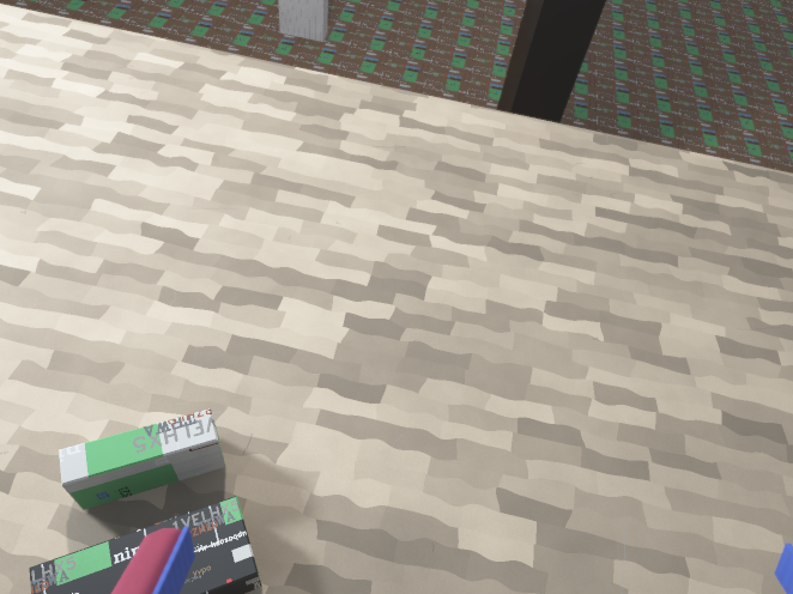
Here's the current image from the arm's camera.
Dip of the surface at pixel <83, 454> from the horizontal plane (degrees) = 0
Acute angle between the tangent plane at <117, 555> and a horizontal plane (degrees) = 0
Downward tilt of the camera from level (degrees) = 51
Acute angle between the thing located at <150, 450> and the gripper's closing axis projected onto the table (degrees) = 23
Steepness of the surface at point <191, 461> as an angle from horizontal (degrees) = 90
